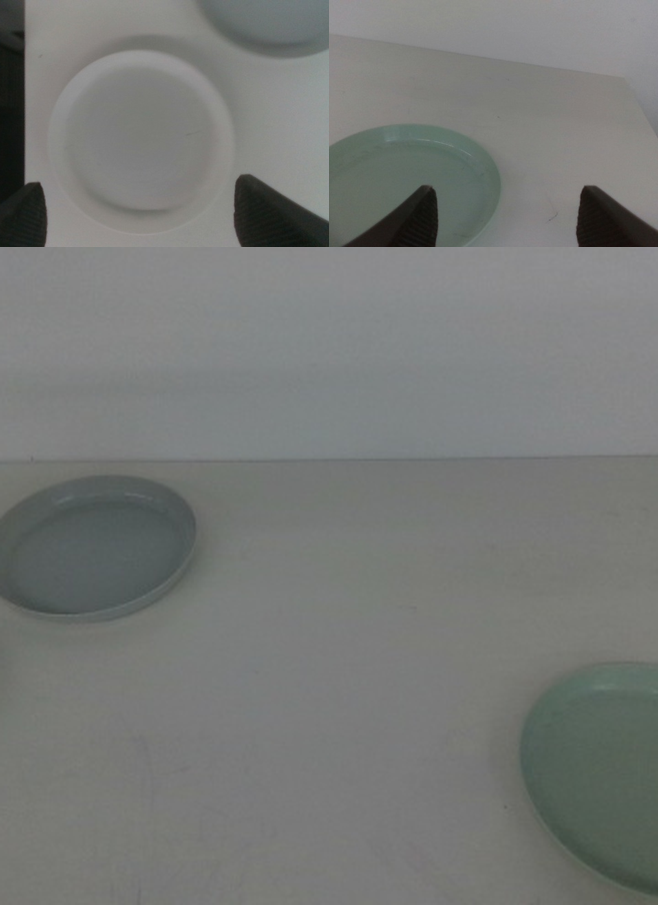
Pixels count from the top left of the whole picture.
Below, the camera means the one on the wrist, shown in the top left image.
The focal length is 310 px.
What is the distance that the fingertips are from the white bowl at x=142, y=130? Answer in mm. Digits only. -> 214
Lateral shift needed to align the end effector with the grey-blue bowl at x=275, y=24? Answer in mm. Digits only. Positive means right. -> 145
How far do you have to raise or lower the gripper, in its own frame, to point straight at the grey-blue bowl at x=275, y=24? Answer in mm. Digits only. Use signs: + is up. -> 52
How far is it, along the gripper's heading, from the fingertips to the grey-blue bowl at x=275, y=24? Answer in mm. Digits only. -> 237
